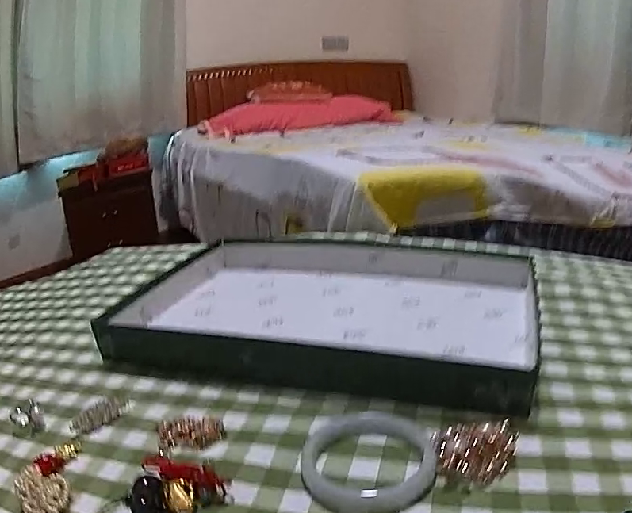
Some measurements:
Depth check: is the spot at <274, 74> in front of the spot at <36, 133> from the camera's point of view? Yes or no? -> no
So how far is the spot at <39, 440> from the spot at <545, 81>? In feet, please. -> 7.1
Which has the lower depth value, the spot at <273, 31> or the spot at <545, 81>? -> spot at <545, 81>
Looking at this photo, what's the depth of the spot at <39, 440>? In feet, please. -> 0.9
Range to the spot at <339, 373>? In feet, please. -> 0.9
What's the depth of the spot at <155, 470> in this frame? In feet, please. -> 0.8
How far are the spot at <273, 31> and the spot at <155, 470> from each other? In feet, please. -> 9.2
